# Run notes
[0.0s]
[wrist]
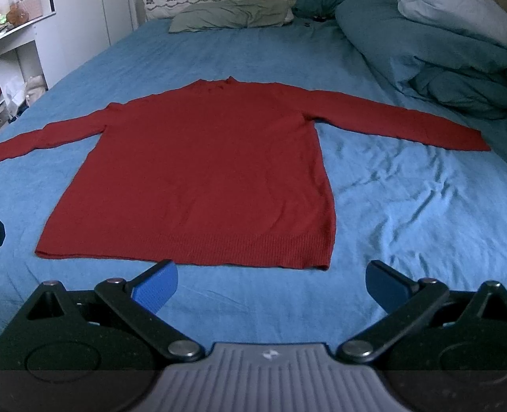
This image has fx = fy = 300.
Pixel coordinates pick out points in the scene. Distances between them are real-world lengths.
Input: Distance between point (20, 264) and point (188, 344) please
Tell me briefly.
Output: Roughly 17.8 inches.
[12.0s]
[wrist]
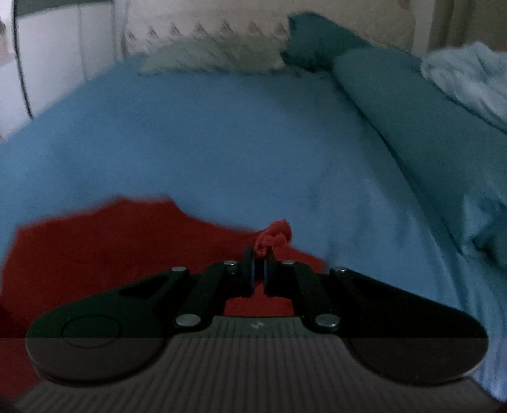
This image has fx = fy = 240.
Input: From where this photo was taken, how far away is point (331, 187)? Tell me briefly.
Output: Depth: 14.3 inches.
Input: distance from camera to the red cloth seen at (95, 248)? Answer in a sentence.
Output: It's about 9.2 inches away.
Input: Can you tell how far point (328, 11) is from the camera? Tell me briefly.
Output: Around 34.2 inches.
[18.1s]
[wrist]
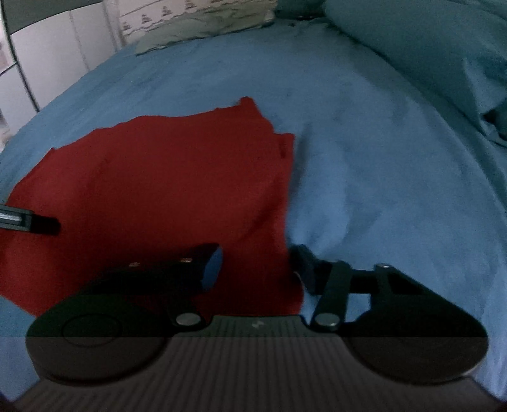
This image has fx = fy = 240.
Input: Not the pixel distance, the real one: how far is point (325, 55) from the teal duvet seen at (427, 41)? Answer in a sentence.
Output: I'd say 8.8 inches.
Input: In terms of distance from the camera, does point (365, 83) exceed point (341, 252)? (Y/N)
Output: Y.
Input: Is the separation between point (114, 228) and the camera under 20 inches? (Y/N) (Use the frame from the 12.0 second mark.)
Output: Y.
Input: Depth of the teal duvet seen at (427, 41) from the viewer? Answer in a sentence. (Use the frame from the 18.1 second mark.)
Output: The depth is 8.5 inches.
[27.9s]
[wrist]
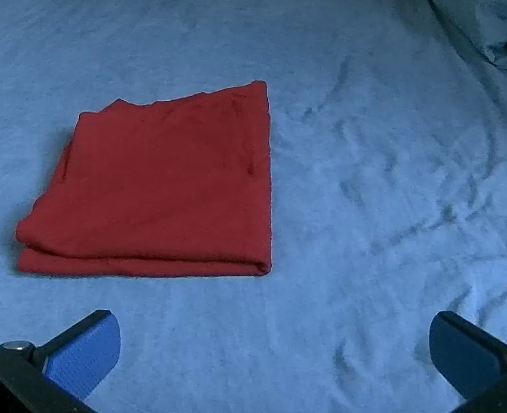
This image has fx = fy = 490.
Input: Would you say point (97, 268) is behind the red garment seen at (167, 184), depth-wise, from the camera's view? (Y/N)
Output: N.
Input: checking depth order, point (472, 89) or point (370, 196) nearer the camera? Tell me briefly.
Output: Point (370, 196), I think.
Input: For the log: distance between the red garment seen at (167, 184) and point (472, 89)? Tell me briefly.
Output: Somewhere around 18.9 inches.
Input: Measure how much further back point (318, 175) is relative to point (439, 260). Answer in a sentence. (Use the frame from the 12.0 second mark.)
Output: My estimate is 5.4 inches.
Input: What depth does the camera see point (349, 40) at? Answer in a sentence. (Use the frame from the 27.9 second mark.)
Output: That's 32.4 inches.
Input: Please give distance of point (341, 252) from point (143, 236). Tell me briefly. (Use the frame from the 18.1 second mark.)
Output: About 5.1 inches.
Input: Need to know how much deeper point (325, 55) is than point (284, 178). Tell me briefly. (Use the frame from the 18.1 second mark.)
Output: Roughly 9.1 inches farther from the camera.
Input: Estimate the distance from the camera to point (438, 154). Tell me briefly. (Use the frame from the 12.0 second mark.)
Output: 11.9 inches from the camera.
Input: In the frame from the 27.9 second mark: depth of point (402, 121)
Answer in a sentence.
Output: Point (402, 121) sits about 23.7 inches away.
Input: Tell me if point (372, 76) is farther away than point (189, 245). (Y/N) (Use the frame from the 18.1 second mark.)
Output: Y.
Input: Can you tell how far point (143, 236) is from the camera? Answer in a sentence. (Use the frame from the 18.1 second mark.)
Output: It's about 5.6 inches away.
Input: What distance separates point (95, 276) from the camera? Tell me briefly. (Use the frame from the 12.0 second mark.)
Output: About 8.1 inches from the camera.
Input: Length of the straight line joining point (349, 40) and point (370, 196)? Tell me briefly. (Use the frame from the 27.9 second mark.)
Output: About 17.5 inches.
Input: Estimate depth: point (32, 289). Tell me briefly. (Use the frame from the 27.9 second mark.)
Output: 15.9 inches or so.
